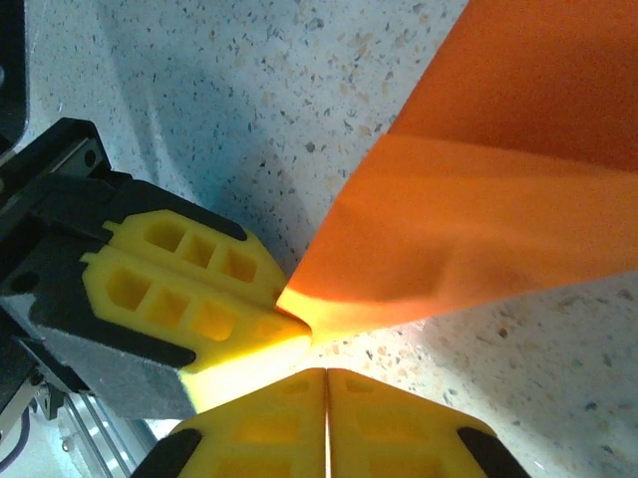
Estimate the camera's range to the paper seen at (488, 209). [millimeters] Approx. 87 mm
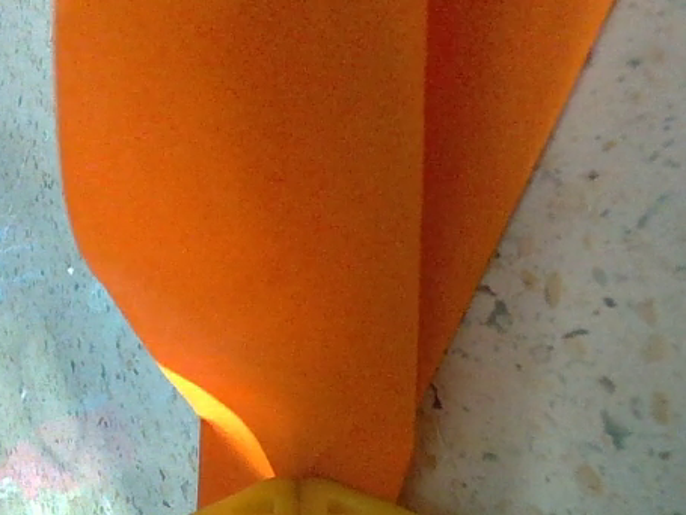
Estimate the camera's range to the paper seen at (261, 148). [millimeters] Approx. 85 mm
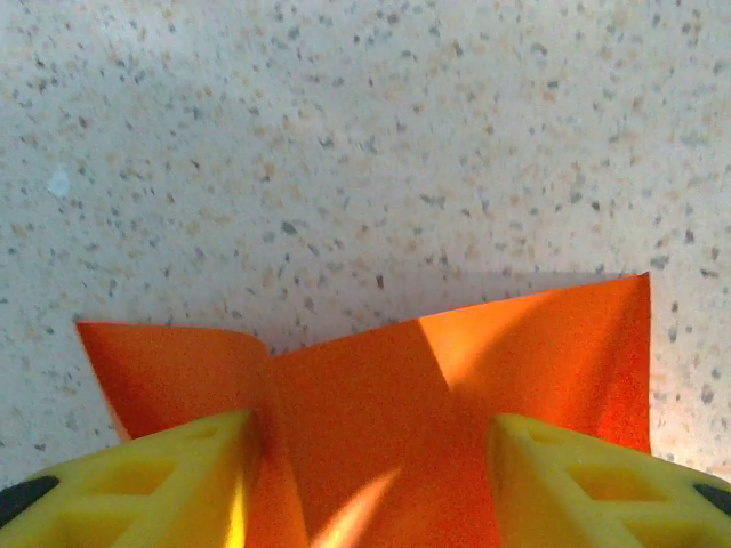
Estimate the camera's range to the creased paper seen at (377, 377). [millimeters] Approx. 104 mm
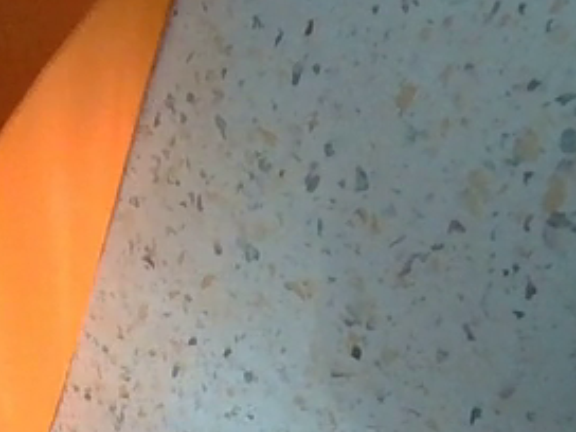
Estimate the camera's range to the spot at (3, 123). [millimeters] Approx. 170 mm
